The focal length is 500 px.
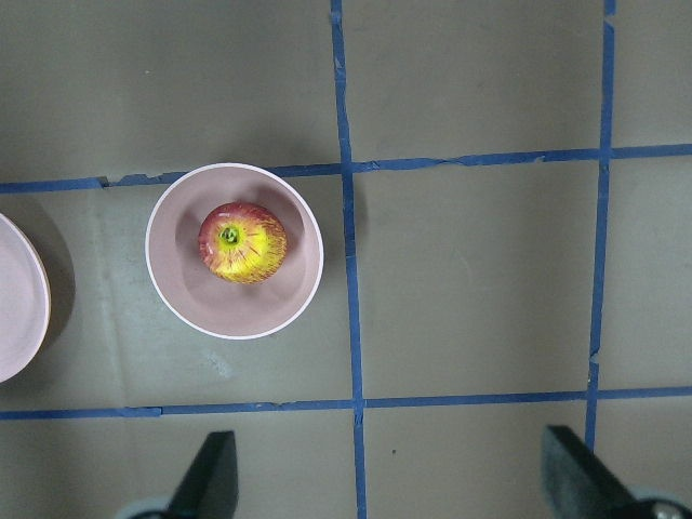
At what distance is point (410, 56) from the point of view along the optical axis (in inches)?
17.45

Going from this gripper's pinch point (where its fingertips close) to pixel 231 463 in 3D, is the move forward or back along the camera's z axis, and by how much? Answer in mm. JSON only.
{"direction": "back", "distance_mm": 19}

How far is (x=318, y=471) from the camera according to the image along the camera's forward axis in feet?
1.745

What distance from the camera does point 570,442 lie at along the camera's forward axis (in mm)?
132

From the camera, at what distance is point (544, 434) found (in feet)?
1.688

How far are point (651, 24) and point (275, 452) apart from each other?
542 millimetres

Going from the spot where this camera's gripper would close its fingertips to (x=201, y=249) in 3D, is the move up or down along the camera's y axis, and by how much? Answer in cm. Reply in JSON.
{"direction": "up", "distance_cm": 6.6}

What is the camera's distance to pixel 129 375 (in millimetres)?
516

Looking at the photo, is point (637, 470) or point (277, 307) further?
point (637, 470)

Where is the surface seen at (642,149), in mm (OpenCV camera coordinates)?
(264, -97, 453)

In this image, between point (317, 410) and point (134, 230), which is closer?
point (134, 230)

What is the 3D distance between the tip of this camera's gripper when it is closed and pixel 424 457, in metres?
0.400

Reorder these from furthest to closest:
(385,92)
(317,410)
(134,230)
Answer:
(317,410) > (134,230) > (385,92)

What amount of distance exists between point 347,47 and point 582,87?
0.694 feet

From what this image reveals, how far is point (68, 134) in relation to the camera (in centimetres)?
46.7

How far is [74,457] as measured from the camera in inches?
21.19

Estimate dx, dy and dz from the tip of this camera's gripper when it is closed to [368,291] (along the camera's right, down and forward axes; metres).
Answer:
(0.004, -0.026, 0.330)

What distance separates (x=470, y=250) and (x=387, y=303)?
0.095m

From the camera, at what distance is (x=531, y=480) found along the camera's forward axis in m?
0.526

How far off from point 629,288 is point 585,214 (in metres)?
0.086

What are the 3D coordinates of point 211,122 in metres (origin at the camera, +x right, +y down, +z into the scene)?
(-0.130, -0.123, 0.462)

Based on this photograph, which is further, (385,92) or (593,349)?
(593,349)

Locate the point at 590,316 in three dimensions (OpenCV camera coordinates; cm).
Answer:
(23.2, 5.9, 48.7)

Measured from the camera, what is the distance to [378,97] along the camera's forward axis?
45.1cm

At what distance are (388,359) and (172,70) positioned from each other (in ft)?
1.120

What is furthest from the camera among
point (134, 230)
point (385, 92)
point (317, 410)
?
point (317, 410)

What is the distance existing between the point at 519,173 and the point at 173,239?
12.59 inches
